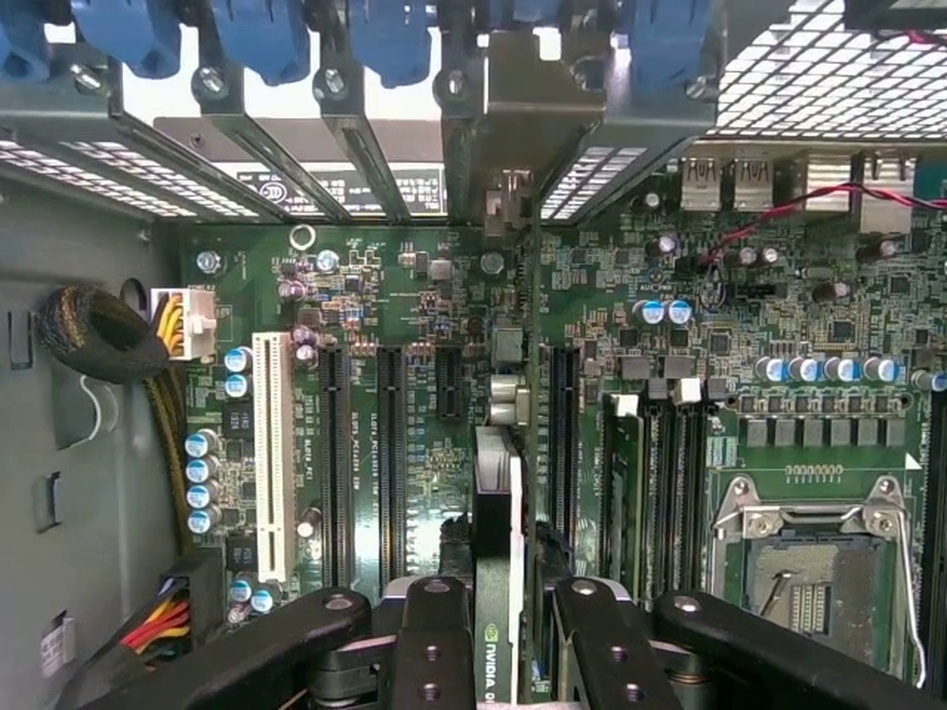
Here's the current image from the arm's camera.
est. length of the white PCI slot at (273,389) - 3 in
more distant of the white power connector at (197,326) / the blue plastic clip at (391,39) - the white power connector
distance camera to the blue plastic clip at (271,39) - 3 in
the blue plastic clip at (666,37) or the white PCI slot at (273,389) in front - the blue plastic clip
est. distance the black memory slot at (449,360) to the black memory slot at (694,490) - 4 in
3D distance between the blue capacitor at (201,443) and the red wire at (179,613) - 2 in
